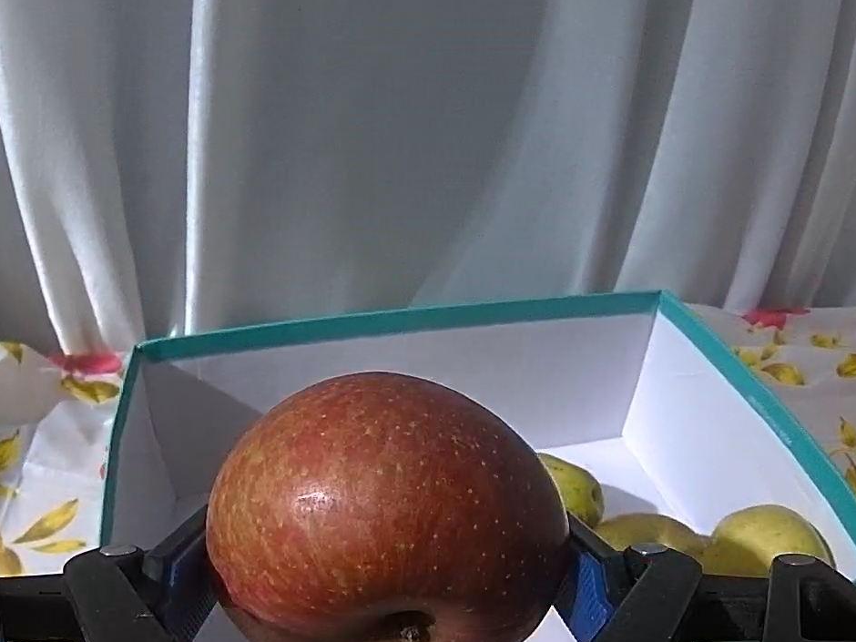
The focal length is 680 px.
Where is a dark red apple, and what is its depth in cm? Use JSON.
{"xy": [385, 536], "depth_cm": 9.5}
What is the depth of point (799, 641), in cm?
6.5
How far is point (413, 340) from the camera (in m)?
0.342
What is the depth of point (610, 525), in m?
0.288
